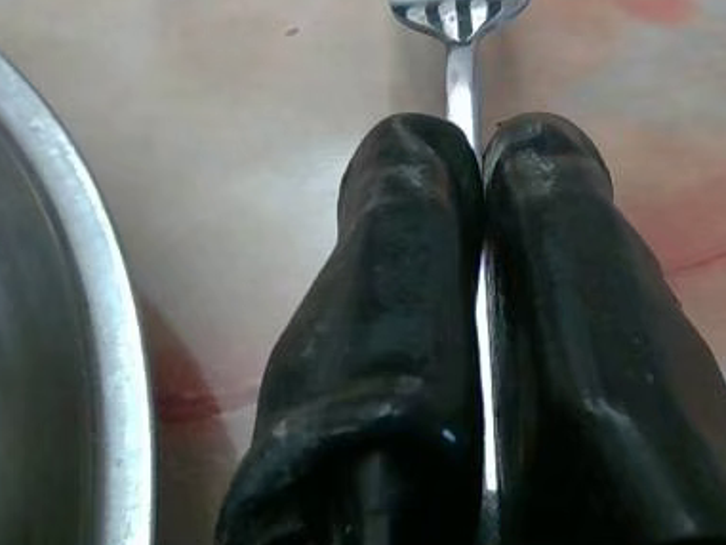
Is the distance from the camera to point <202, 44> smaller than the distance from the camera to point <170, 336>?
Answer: no
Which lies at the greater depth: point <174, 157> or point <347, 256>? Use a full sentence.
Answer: Comparing point <347, 256> and point <174, 157>, the more distant object is point <174, 157>.
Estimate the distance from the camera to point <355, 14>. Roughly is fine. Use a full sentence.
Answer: The distance between the lens and point <355, 14> is 14 centimetres.
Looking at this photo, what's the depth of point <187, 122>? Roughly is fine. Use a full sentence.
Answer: The scene depth at point <187, 122> is 13 centimetres.
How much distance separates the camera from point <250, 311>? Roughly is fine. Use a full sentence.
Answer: The image puts point <250, 311> at a depth of 11 centimetres.
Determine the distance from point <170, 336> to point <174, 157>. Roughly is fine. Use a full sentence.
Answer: Point <170, 336> and point <174, 157> sit about 3 centimetres from each other.
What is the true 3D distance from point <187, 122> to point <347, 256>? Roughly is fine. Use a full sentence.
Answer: The distance separating point <187, 122> and point <347, 256> is roughly 6 centimetres.
